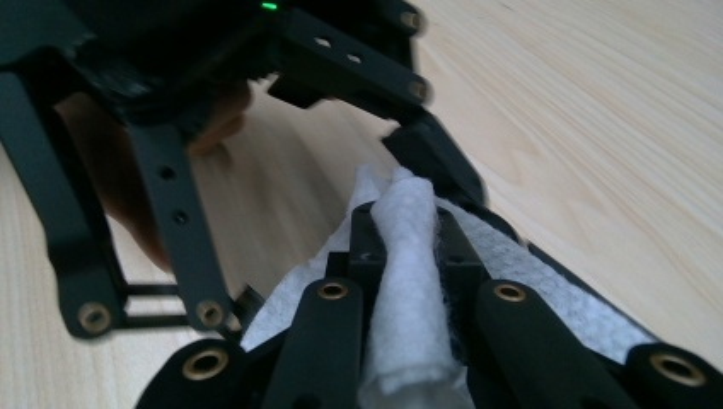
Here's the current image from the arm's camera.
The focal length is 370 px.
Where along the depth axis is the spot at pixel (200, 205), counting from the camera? 8.9 cm
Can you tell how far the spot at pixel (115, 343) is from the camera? 12.9 cm
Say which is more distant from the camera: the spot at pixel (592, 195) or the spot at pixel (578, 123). the spot at pixel (578, 123)
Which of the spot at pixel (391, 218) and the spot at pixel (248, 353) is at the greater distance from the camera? the spot at pixel (391, 218)
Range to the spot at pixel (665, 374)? 5.1 cm
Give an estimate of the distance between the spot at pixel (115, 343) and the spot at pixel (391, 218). 11.1 cm
